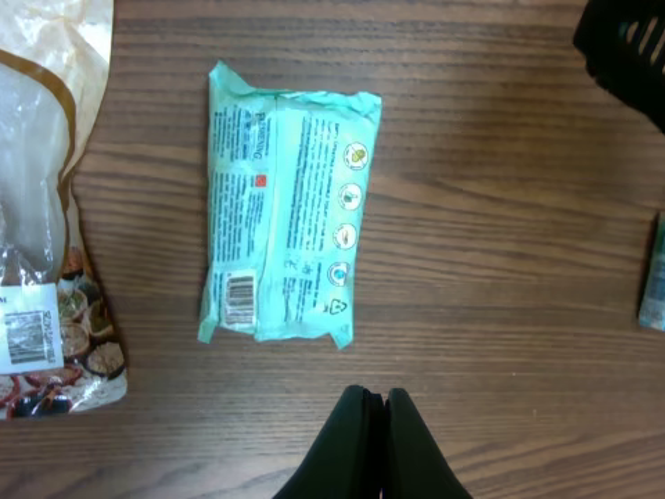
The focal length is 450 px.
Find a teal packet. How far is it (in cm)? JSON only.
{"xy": [293, 139], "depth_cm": 20.3}
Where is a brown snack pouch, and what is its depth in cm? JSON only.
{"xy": [28, 358], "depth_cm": 18.4}
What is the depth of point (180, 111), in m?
0.212
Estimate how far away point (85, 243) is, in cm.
21.0
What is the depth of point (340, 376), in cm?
25.5
